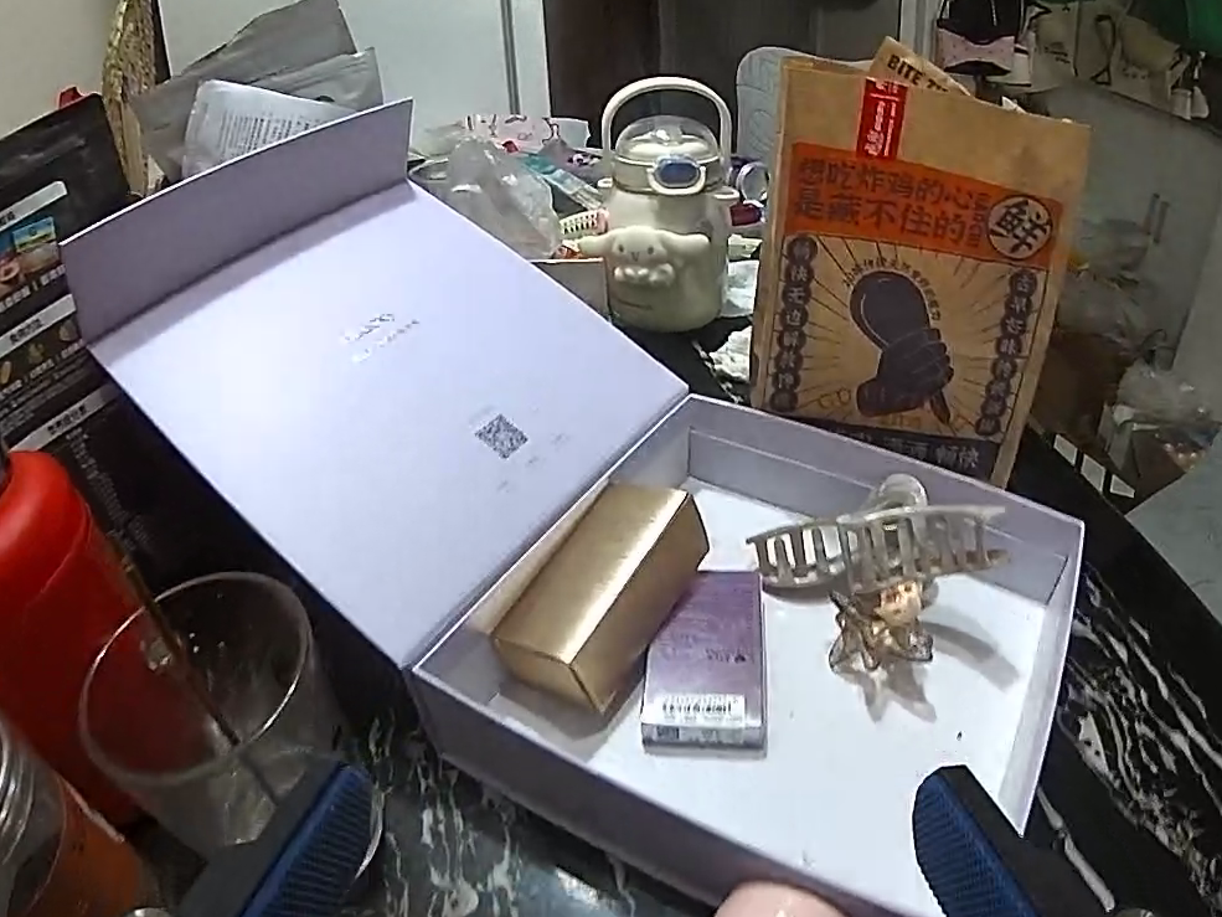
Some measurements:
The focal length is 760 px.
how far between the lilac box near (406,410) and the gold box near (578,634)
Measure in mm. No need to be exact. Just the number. 128
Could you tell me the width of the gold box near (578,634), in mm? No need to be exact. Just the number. 55
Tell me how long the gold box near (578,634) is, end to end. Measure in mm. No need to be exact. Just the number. 105
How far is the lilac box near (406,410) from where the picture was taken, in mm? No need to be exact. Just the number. 324
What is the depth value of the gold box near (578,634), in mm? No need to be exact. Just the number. 295
